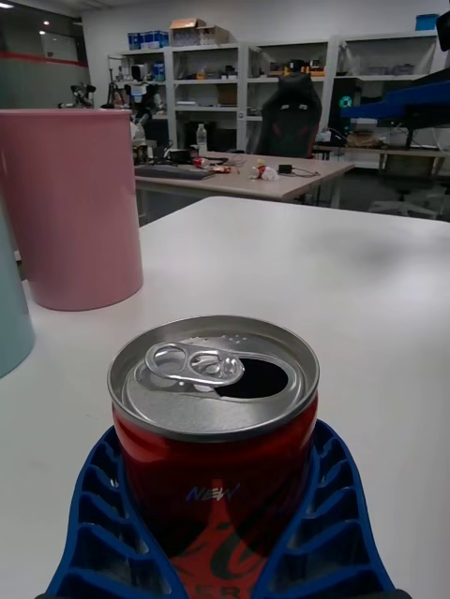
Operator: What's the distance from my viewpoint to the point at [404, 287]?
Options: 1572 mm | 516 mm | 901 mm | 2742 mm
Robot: 516 mm
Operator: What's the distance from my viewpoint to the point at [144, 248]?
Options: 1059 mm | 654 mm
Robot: 654 mm
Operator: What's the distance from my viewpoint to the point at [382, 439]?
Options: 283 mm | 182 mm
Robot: 283 mm
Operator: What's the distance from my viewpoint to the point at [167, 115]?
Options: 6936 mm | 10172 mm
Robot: 6936 mm
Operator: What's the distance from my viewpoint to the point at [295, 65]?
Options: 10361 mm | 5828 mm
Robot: 5828 mm
